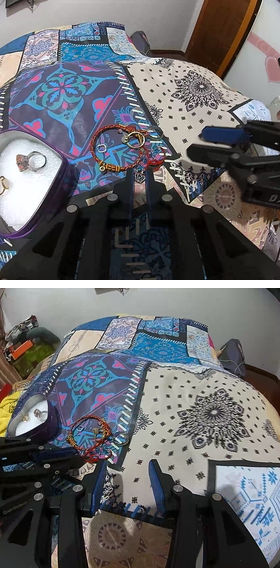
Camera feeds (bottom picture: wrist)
I'd like the distance from the camera to the spot at pixel <45, 346>.
A) 113.1 centimetres B) 53.3 centimetres
Answer: A) 113.1 centimetres
Depth-wise, the spot at pixel <68, 354> or the spot at pixel <180, 419>: which comes first?
A) the spot at pixel <180, 419> B) the spot at pixel <68, 354>
Answer: A) the spot at pixel <180, 419>
Say which is nearer to the lens: the spot at pixel <220, 370> or the spot at pixel <113, 326>.
A) the spot at pixel <220, 370> B) the spot at pixel <113, 326>
Answer: A) the spot at pixel <220, 370>
What depth would a depth sensor at the camera report for the spot at pixel <58, 351>?
A) 47.3 centimetres B) 22.3 centimetres
Answer: A) 47.3 centimetres
